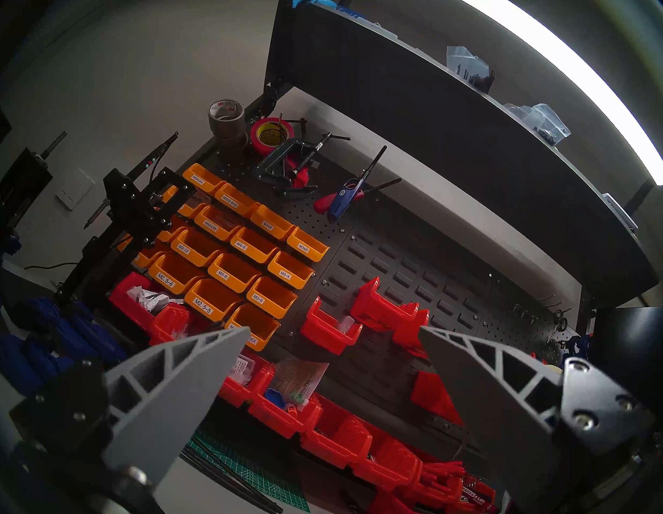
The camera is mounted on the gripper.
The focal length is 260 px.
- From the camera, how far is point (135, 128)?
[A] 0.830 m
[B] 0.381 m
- A
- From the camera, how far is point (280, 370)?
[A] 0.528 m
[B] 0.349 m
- A
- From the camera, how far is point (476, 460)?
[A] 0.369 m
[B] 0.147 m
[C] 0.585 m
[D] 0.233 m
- C
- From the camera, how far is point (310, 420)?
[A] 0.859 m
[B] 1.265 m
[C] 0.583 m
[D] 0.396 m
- D
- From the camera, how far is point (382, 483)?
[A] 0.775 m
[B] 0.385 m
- B
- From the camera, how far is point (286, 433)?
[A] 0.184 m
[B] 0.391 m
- B
